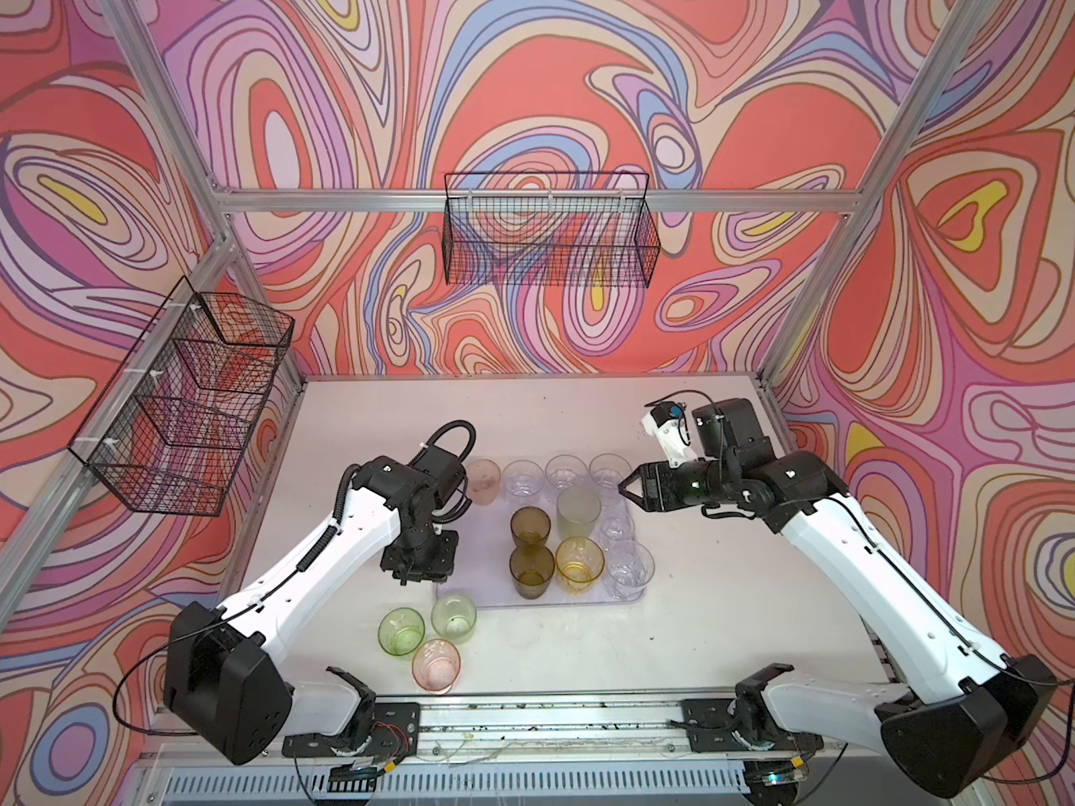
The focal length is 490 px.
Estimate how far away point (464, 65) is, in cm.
78.0
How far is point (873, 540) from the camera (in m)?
0.464
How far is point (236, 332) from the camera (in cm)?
99.7
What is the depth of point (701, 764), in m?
0.729
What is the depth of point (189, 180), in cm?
85.5
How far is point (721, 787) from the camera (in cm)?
71.3
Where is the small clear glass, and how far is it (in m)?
(617, 528), 0.931 m
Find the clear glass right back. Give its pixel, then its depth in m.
(605, 471), 0.986 m
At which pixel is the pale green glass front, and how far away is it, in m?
(580, 508), 0.875 m
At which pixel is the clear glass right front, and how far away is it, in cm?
(630, 567), 92.2 cm
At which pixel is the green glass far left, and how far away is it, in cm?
(402, 631), 83.8 cm
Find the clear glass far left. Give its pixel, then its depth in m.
(564, 471), 0.999 m
